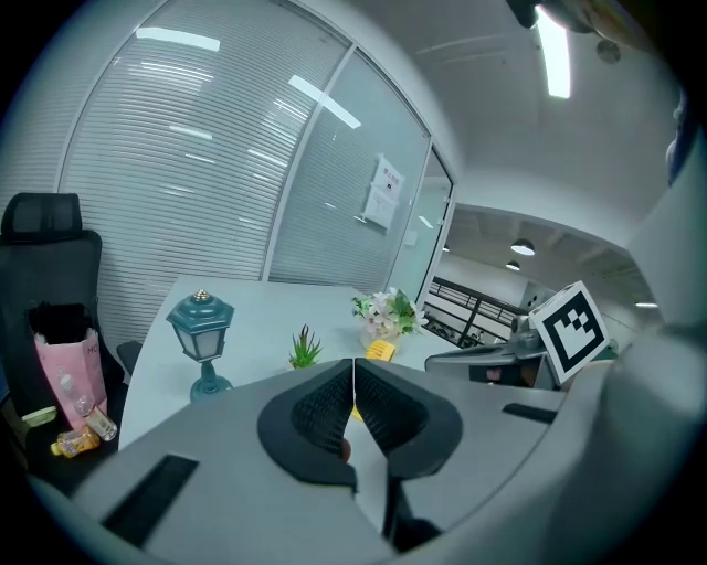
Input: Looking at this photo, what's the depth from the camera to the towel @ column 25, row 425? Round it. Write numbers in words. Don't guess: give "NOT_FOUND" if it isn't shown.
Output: NOT_FOUND
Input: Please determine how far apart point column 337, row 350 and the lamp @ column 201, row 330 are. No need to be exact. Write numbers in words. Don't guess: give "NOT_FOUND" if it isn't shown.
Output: three hundred fifty-eight millimetres
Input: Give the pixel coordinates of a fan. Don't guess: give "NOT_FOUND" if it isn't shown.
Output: NOT_FOUND
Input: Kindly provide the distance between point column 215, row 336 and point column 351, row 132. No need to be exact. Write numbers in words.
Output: one thousand one hundred sixty-three millimetres
